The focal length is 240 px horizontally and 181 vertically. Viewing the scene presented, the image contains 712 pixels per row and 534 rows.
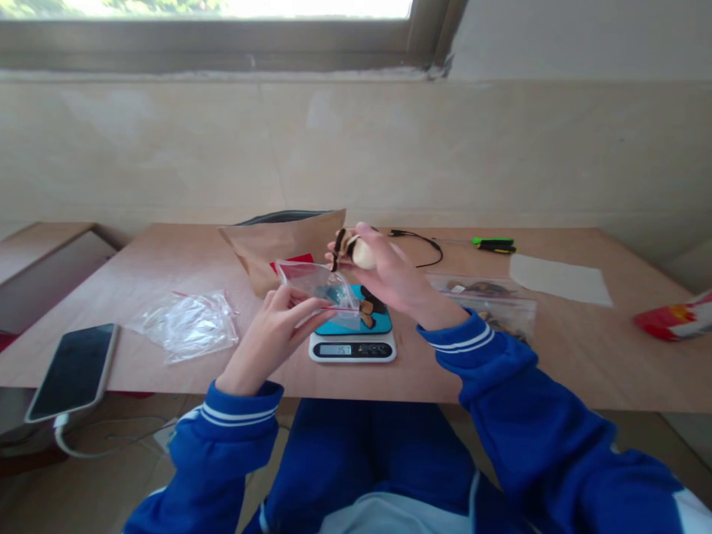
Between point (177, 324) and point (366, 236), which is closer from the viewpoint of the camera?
point (366, 236)

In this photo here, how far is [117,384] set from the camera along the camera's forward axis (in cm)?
31.5

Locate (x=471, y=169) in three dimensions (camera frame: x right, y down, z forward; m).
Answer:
(0.243, -0.275, 0.535)

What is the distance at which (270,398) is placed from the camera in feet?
0.76

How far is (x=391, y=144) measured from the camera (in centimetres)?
49.7

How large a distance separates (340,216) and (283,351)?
0.24m

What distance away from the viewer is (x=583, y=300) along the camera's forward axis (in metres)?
0.49

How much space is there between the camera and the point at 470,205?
58.9 centimetres

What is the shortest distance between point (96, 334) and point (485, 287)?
0.67 m

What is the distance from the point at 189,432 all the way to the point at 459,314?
11.17 inches

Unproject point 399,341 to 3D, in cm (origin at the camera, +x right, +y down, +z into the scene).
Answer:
(7.0, 16.4, 40.0)

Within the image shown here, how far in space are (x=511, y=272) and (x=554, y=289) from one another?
83 mm

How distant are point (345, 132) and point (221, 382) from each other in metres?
0.57

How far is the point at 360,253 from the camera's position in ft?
0.77

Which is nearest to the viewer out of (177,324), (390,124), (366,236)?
(366,236)

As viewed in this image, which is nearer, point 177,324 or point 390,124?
point 177,324

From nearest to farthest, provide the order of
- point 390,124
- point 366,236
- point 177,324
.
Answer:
point 366,236, point 177,324, point 390,124

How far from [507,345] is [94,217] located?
1.00 meters

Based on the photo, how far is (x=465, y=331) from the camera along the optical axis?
0.22 metres

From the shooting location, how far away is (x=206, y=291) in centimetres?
46.0

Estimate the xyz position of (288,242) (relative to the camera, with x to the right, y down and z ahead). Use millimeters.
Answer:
(-95, -45, 329)

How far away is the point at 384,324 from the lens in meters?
0.39
